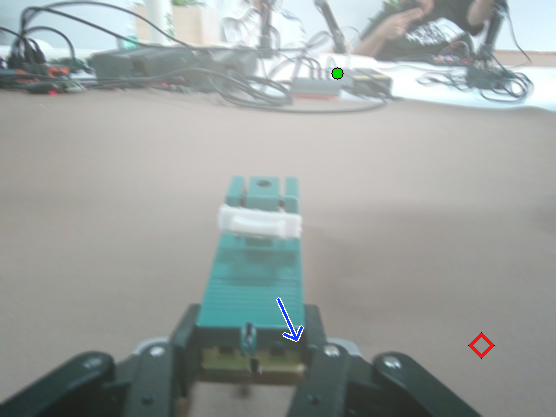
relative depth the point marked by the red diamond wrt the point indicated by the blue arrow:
3 cm
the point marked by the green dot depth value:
75 cm
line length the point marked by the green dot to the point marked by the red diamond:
70 cm
